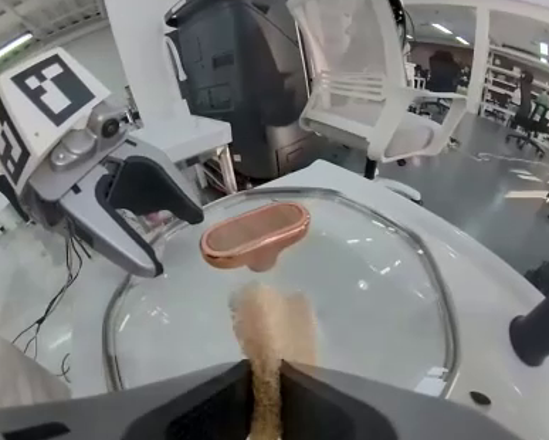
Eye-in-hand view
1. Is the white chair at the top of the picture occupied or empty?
empty
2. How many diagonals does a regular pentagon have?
A regular pentagon has five diagonals.
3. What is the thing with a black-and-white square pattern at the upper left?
a gripper with fiducial markers
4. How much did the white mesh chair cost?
The photo doesn't show what the chair cost, so I can't tell.
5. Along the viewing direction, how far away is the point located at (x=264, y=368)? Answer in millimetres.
The depth of the point located at (x=264, y=368) is 86 millimeters.
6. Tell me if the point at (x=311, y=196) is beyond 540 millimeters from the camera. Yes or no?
No.
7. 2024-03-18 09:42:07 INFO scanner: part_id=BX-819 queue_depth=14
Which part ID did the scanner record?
BX-819
